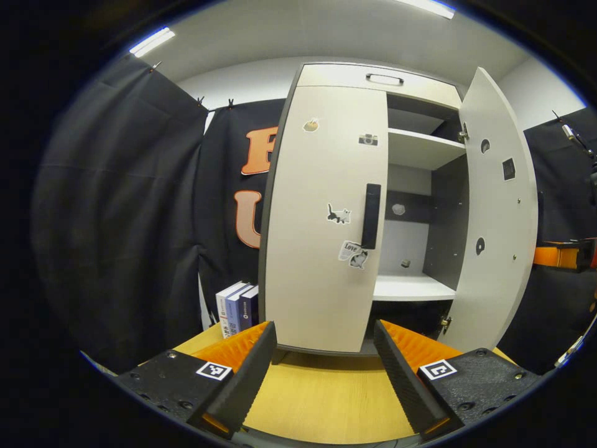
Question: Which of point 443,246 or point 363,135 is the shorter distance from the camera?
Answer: Point 363,135

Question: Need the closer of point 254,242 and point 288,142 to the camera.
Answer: Point 288,142

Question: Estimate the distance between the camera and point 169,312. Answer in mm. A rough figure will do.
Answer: 815 mm

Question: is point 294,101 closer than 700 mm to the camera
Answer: Yes

